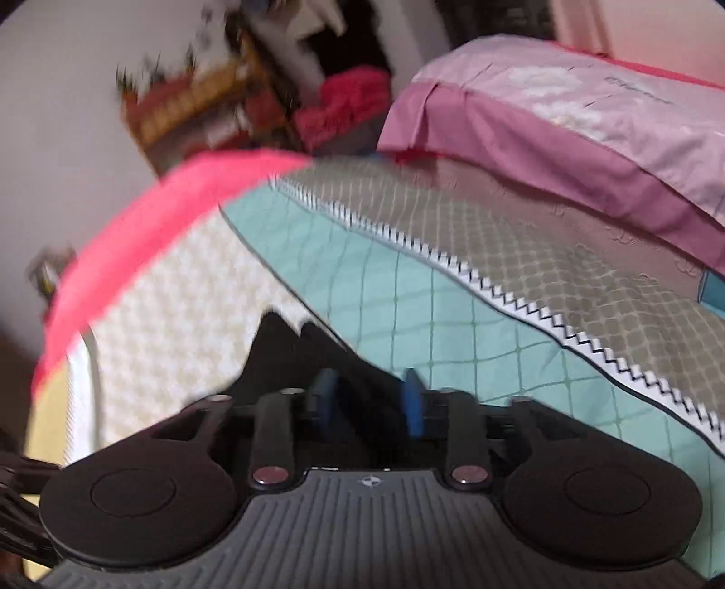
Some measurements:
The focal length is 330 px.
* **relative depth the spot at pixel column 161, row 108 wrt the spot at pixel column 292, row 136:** -14.6 inches
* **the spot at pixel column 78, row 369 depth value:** 14.1 inches
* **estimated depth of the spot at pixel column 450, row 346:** 8.2 inches
